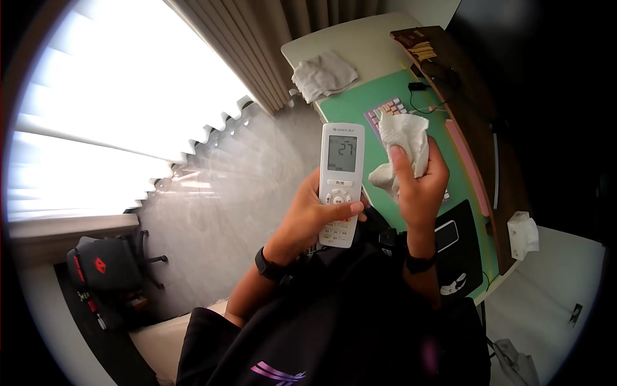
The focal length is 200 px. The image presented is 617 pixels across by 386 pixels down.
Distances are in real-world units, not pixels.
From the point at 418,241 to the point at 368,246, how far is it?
0.13 m

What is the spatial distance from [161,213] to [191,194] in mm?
488

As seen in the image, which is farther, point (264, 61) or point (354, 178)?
point (264, 61)

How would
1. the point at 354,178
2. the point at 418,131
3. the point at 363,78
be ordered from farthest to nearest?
the point at 363,78 > the point at 354,178 > the point at 418,131

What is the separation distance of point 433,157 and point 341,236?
15.4cm

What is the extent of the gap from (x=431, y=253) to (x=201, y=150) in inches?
73.95

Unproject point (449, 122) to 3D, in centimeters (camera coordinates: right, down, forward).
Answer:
(53.6, -28.9, 57.8)

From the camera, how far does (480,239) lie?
1.836 feet

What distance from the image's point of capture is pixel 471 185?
569mm

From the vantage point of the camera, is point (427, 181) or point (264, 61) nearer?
point (427, 181)

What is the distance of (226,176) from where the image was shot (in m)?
1.54

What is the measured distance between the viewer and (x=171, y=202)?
5.292 feet

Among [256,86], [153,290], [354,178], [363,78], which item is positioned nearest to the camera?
[354,178]

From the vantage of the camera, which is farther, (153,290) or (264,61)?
(153,290)

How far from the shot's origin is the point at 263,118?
157.9 centimetres

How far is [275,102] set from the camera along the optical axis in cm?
125.3

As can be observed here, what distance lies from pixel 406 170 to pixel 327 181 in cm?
9.7

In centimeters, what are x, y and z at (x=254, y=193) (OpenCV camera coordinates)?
(-43.6, -3.4, 153.0)

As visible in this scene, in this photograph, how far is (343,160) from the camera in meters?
0.24

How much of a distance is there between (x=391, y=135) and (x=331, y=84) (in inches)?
20.70

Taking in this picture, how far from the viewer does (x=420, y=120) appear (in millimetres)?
185

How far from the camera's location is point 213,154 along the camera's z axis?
61.98 inches

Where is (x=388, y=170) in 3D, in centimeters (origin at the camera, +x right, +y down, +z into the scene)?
(10.3, -3.7, 24.4)
